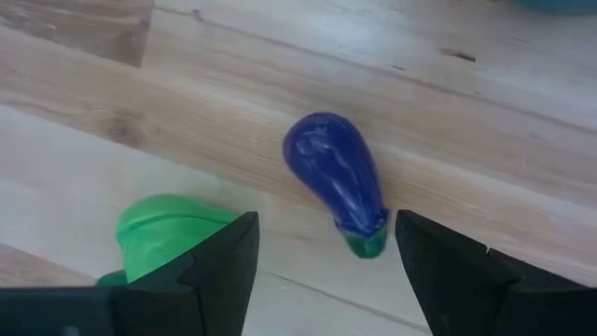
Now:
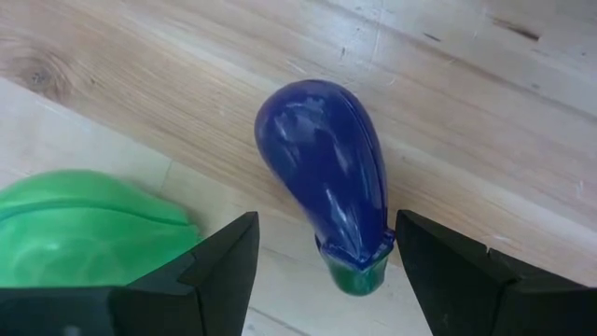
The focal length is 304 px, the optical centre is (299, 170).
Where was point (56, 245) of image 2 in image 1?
[163, 243]
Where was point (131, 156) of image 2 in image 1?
[191, 180]
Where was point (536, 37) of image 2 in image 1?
[473, 59]
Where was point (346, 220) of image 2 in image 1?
[354, 206]
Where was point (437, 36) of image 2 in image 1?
[402, 67]
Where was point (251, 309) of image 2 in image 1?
[293, 283]
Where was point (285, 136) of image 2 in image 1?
[304, 154]
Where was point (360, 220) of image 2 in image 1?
[363, 205]
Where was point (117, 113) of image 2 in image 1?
[177, 150]
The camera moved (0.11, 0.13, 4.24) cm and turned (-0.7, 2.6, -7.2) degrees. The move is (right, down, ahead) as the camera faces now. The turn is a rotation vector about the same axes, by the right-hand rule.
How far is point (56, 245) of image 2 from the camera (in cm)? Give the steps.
Match in image 1: (163, 243)
Lens distortion: small
Without the rotation = (163, 243) rotated by (0.7, -2.6, 7.2) degrees = (138, 222)
Parallax in x = 138 − 56 = 82 px
Pixels from centre = 138 − 299 = -161 px
Depth = (focal length × move right − pixels from centre × move ahead) ÷ parallax = (304 × 0.11 − (-161) × 4.24) ÷ 82 = (33.44 − (-682.64)) ÷ 82 = 716.08 ÷ 82 = 8.7 cm
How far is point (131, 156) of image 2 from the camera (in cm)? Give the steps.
Match in image 1: (191, 180)
Lens distortion: small
Without the rotation = (191, 180) rotated by (0.7, -2.6, 7.2) degrees = (175, 162)
Parallax in x = 175 − 131 = 44 px
Pixels from centre = 175 − 299 = -124 px
Depth = (focal length × move right − pixels from centre × move ahead) ÷ parallax = (304 × 0.11 − (-124) × 4.24) ÷ 44 = (33.44 − (-525.76)) ÷ 44 = 559.2 ÷ 44 = 12.7 cm
